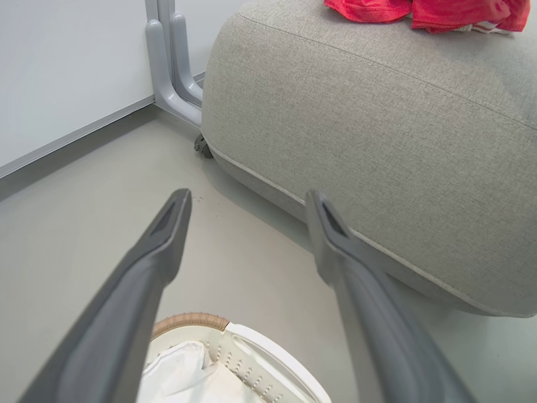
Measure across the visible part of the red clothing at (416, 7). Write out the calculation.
True size: about 20.8 cm
Edge pixels: (330, 7), (529, 7)
Apparent size = 529 - 330 = 199 px
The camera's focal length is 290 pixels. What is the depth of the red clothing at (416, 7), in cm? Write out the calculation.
Depth = focal length * true size / apparent size = 290 * 20.8 / 199 = 30.3 cm
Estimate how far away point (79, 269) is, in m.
0.441
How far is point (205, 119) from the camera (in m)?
0.487
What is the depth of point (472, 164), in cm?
28.3
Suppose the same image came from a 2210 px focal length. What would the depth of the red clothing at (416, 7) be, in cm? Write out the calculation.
Depth = focal length * true size / apparent size = 2210 * 20.8 / 199 = 231.0 cm
